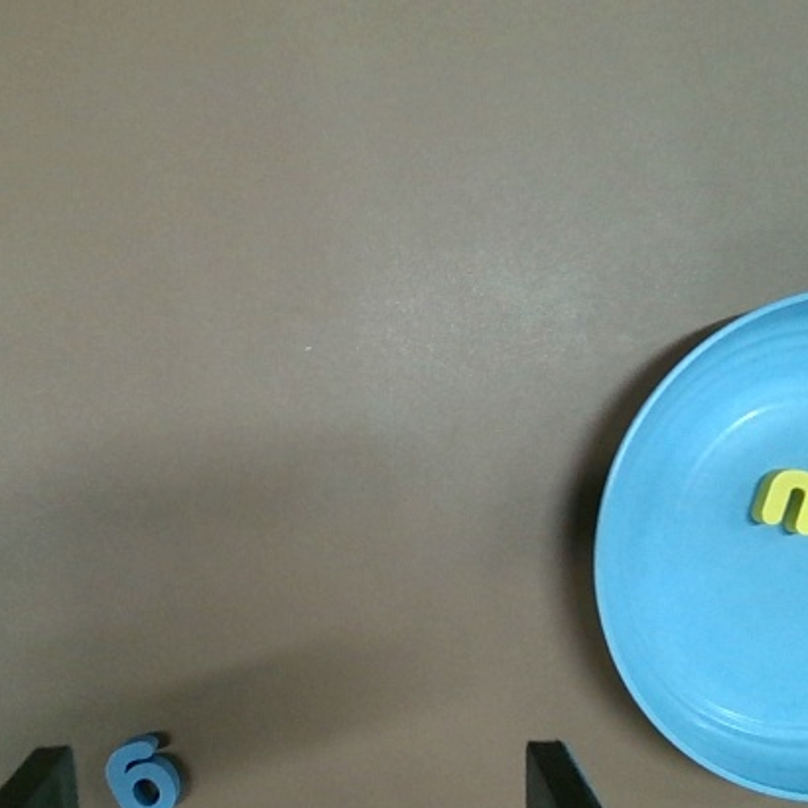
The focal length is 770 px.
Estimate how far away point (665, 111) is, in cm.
29.6
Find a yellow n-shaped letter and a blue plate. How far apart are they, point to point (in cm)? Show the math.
Yellow n-shaped letter: pixel (793, 493), depth: about 30.0 cm
Blue plate: pixel (807, 665), depth: about 30.6 cm
Difference in the image plane: about 7.0 cm
Depth difference = 30.6 - 30.0 = 0.6 cm
Distance = sqrt(difference in the image plane^2 + depth difference^2) = sqrt(7.0^2 + 0.6^2) = 7.0 cm
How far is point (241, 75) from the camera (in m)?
0.289
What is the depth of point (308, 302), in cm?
29.7
